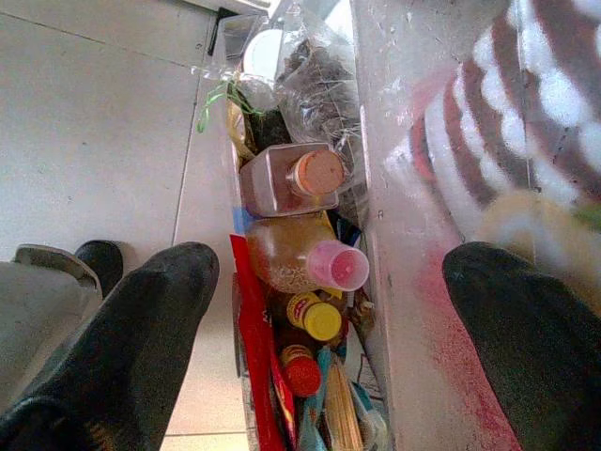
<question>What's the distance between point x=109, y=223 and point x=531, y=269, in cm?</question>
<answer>It's about 61.7 cm.</answer>
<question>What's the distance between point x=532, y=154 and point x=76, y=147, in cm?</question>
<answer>It's about 62.6 cm.</answer>
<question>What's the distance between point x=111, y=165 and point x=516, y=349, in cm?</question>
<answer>It's about 62.3 cm.</answer>
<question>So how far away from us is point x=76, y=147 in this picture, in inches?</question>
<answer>Its depth is about 22.4 in.</answer>
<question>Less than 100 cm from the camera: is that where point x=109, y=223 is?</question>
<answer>yes</answer>
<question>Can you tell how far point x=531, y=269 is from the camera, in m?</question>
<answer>0.078 m from the camera.</answer>
